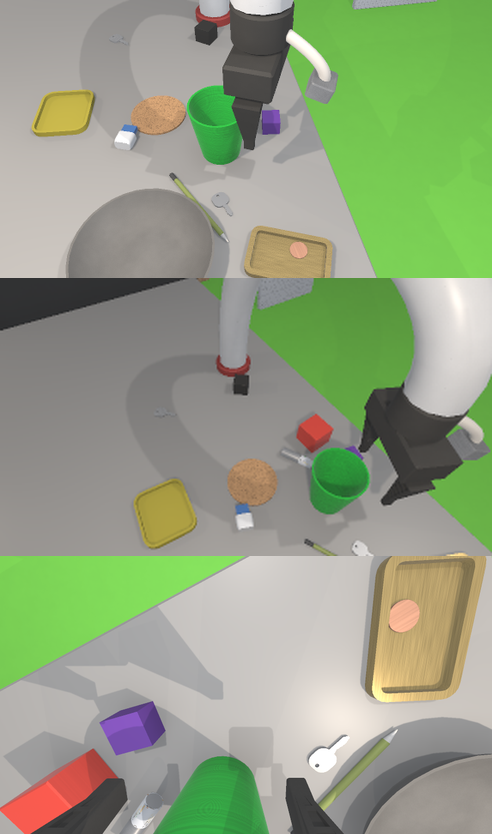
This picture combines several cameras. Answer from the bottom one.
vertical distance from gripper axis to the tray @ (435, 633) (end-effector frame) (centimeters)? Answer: Looks like 8.2 cm up.
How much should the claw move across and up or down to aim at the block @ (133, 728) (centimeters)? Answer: 6.5 cm left and 1.2 cm up.
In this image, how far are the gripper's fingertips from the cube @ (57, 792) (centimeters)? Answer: approx 12.4 cm
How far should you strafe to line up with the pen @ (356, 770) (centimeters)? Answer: 12.3 cm right, roughly.
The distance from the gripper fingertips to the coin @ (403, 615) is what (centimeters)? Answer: About 18.6 cm straight-line.
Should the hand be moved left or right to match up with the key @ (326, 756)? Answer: Right, as far as I can tell.
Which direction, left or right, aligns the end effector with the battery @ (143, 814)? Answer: Pretty sure it's left.
